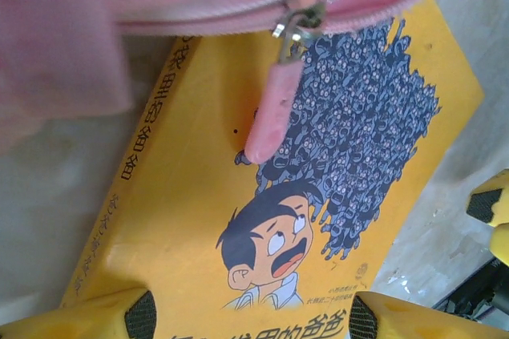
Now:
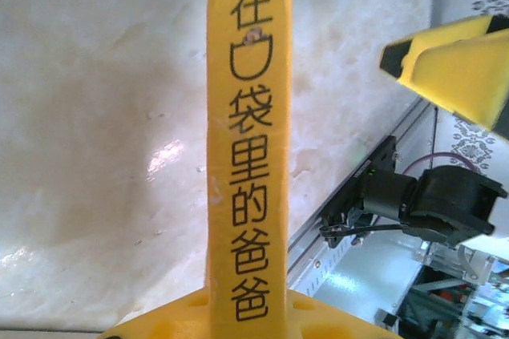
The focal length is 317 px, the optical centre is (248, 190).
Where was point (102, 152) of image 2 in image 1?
hidden
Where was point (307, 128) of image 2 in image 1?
hidden
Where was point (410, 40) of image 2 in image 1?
moved
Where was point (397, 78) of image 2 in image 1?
moved
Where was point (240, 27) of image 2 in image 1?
moved
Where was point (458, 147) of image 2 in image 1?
out of view
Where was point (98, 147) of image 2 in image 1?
hidden
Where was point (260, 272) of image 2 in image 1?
moved
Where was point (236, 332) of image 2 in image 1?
moved
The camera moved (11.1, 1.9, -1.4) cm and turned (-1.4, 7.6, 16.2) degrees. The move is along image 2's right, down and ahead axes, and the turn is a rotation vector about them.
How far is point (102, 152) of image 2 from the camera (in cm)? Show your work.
Match in image 1: hidden, so can't triangulate
Depth ≈ 18.1 cm
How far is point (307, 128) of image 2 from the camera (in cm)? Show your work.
Match in image 1: hidden, so can't triangulate
Depth ≈ 32.1 cm
